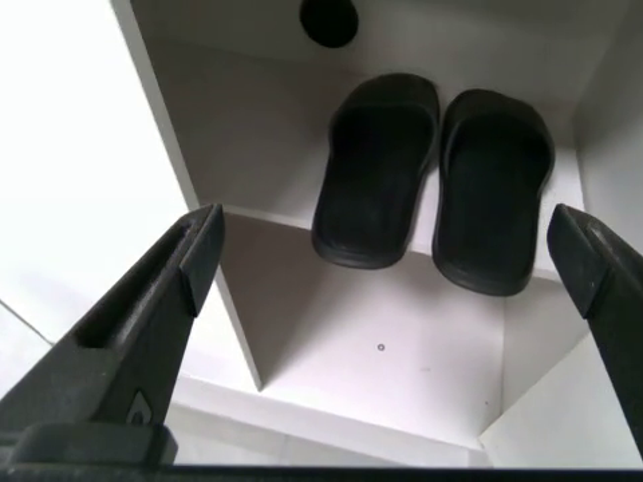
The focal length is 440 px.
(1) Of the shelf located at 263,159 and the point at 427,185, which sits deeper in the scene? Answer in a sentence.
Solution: As for the shelf located at 263,159 and the point at 427,185, the farther away is the shelf located at 263,159.
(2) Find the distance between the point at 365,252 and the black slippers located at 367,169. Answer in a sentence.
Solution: From the point at 365,252 to the black slippers located at 367,169 it is 6.8 centimeters.
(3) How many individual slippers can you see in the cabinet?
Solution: Two
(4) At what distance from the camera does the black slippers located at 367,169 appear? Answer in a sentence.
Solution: The photo places the black slippers located at 367,169 at a depth of 33.3 centimeters.
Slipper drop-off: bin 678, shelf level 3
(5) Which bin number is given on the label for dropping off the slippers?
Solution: The label gives bin 678.
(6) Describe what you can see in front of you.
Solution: You are looking into a white cabinet where dark footwear rests on a shelf. The back panel has a dark opening, and a white panel stands on the left. Your black gripper fingers reach in from both sides of the view.
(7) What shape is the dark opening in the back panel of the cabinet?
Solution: Round
